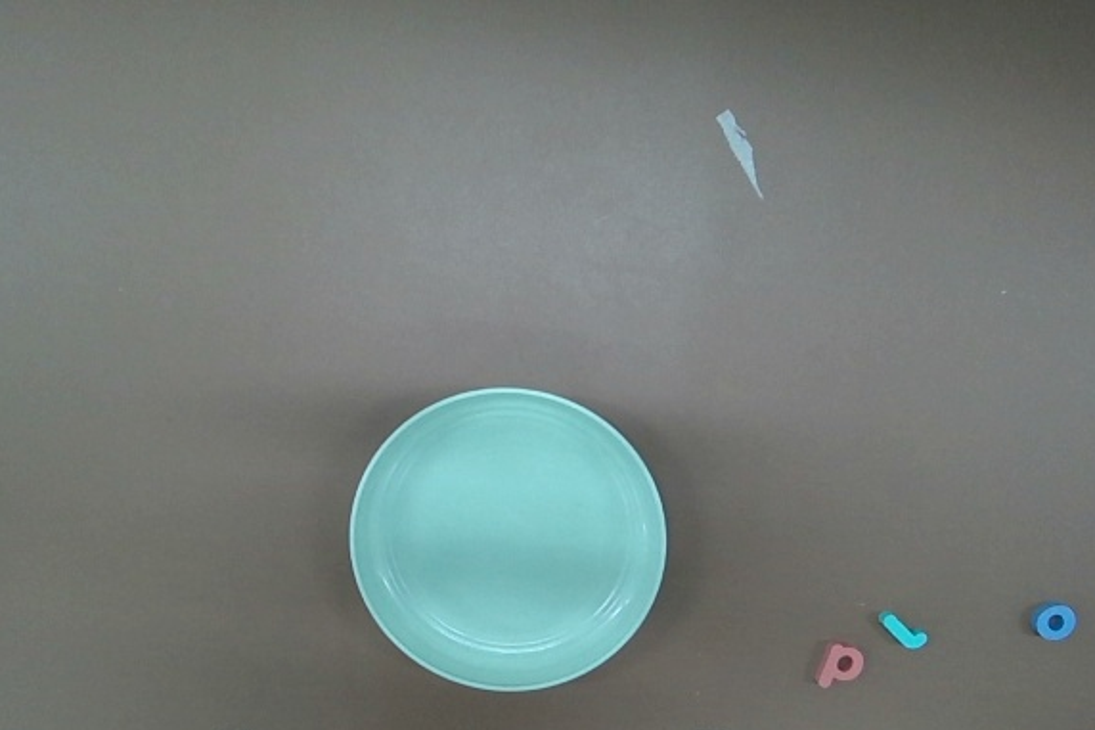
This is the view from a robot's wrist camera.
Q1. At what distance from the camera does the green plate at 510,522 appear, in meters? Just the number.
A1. 0.482

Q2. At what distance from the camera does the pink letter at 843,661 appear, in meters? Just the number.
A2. 0.498

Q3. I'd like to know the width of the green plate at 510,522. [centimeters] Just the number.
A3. 19.7

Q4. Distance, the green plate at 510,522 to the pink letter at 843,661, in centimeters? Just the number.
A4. 24.4

